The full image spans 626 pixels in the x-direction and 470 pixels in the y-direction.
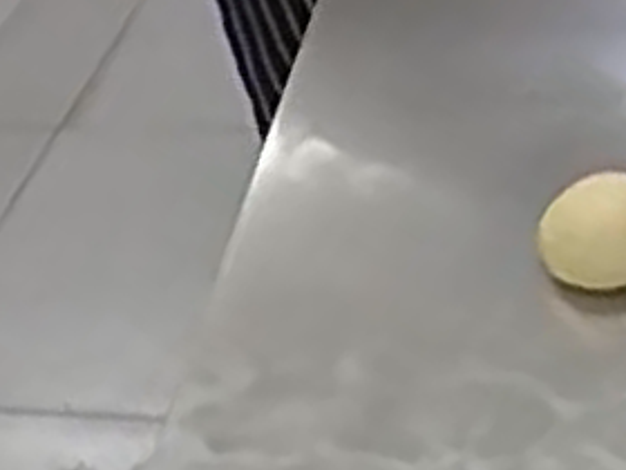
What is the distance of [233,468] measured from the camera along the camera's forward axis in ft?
1.828

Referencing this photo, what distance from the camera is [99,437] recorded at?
187.5cm

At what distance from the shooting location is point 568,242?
62.2 centimetres

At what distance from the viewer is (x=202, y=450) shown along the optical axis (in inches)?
22.41

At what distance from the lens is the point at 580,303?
24.68 inches

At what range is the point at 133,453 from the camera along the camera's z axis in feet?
6.034

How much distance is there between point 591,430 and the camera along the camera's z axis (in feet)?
1.811

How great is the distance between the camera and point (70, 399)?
194.6 centimetres

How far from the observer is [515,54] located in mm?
786
